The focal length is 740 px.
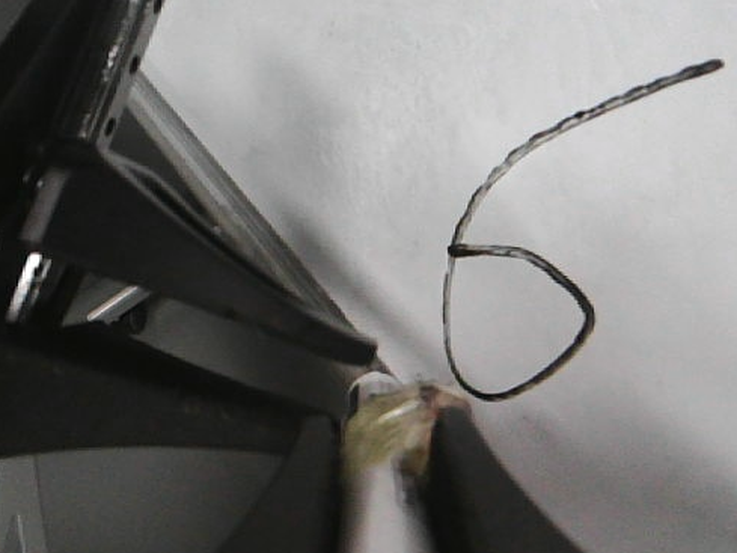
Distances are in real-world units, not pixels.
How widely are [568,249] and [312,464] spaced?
0.126 metres

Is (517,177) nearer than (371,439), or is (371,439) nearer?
(371,439)

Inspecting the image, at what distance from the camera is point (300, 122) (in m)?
0.277

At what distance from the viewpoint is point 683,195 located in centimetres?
17.6

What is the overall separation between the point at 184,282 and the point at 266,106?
160 millimetres

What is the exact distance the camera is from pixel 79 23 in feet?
0.510

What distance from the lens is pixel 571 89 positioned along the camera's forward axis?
0.635ft

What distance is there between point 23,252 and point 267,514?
3.47 inches

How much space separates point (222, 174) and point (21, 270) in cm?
17.8

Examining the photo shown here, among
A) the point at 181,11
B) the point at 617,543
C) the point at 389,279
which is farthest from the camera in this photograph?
the point at 181,11

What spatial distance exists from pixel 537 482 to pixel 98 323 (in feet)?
0.439

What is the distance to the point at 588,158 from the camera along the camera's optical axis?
0.192 meters

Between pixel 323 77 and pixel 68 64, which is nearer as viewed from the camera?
pixel 68 64

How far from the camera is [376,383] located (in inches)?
6.03

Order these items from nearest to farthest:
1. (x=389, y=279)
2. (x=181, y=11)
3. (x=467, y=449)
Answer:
(x=467, y=449), (x=389, y=279), (x=181, y=11)

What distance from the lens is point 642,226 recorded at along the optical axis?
0.184m

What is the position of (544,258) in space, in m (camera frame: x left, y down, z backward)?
(-0.050, -0.005, -0.206)

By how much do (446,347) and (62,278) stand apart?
12.5 centimetres

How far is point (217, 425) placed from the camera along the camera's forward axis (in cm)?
15.1

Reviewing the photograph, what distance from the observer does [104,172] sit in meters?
0.143

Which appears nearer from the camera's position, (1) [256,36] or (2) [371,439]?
(2) [371,439]

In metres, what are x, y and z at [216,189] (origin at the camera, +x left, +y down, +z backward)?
(0.066, -0.038, -0.320)

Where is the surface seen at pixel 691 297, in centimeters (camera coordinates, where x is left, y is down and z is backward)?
(-7.8, 0.5, -17.8)
